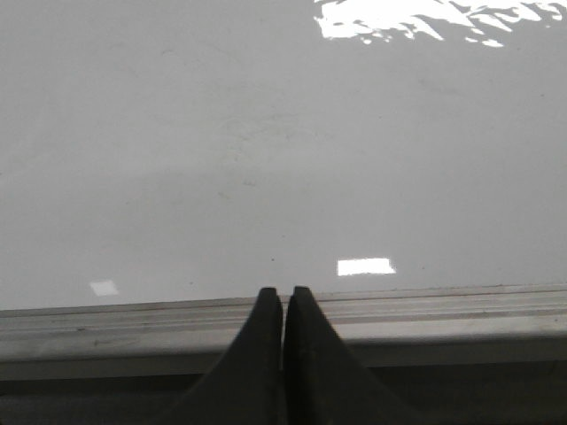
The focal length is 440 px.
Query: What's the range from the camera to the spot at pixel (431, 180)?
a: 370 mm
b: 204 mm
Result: b
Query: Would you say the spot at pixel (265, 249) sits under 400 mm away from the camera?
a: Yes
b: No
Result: a
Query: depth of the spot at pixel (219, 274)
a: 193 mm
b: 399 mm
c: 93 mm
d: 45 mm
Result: a
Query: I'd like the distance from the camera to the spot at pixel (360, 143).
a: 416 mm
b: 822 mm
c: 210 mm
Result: c
